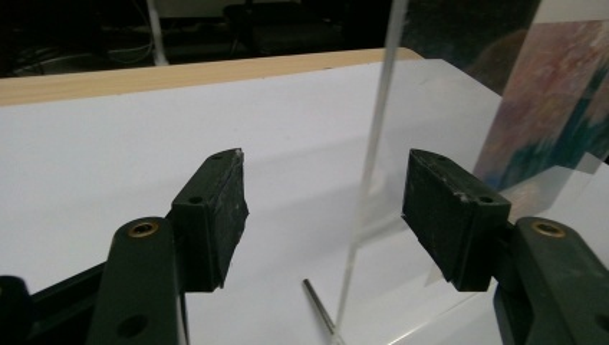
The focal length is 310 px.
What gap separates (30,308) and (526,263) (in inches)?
4.01

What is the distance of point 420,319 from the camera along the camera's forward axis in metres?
0.252

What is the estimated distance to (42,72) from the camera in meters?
1.380

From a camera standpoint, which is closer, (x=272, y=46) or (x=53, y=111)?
(x=53, y=111)

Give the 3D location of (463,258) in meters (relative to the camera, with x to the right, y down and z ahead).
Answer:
(0.041, 0.022, 0.081)

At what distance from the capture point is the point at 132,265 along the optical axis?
0.202 ft

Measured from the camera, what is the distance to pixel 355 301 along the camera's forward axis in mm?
255

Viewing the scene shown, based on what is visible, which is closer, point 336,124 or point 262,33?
point 336,124

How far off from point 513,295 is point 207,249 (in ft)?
0.241

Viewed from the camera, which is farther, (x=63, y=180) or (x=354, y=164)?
(x=354, y=164)

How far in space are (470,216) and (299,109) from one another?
0.375 meters

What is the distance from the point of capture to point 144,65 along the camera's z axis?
155.2cm

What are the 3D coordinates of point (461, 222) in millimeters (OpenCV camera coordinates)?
(40, 13, 80)

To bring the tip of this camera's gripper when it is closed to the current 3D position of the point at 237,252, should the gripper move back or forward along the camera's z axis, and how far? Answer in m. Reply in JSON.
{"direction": "forward", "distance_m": 0.162}

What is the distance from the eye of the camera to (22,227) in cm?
25.5

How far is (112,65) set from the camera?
1512mm

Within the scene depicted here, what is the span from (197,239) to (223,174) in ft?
0.068

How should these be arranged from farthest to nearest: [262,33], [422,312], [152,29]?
[152,29] → [262,33] → [422,312]

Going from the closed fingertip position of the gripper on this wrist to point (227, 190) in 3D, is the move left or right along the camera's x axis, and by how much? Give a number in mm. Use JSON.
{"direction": "left", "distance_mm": 27}

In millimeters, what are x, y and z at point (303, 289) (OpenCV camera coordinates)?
(-1, 96, 255)

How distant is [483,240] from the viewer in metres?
0.078

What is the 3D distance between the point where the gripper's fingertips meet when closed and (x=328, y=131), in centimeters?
30.9

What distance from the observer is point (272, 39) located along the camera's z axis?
43.27 inches

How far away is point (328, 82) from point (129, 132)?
0.980ft

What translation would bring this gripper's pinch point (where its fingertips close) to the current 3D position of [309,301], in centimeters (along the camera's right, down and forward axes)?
(-0.1, 10.7, 14.1)

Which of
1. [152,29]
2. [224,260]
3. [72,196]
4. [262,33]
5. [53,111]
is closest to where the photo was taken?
[224,260]

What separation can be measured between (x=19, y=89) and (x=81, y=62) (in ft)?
4.473
